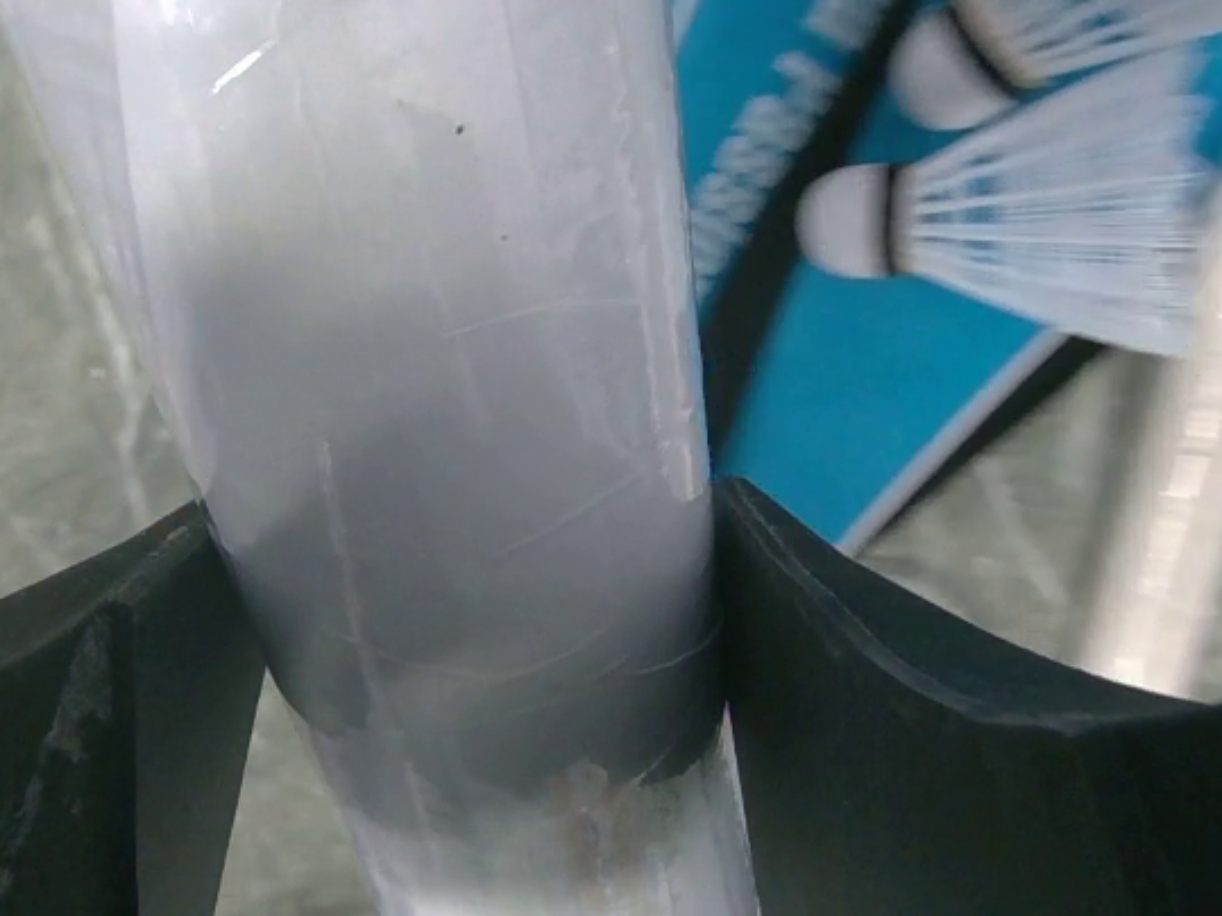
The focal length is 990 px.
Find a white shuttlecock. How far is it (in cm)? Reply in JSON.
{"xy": [1041, 218], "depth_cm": 19.5}
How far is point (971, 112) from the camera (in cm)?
20.9
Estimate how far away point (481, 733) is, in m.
0.110
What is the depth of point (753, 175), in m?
0.237
